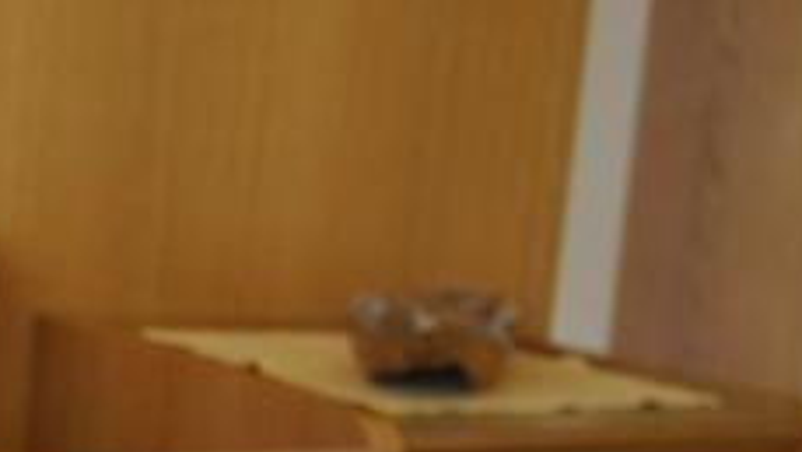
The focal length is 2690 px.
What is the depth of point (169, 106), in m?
2.378
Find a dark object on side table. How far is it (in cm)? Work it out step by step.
Pixel: (432, 338)
Edge pixels: (351, 338), (513, 338)
Apparent span = 513 - 351 = 162 px
True span ≈ 12.9 cm
Distance = focal length * true span / apparent span = 2690 * 12.9 / 162 = 214.2 cm
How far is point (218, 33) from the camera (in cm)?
239.1
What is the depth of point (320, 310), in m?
2.511
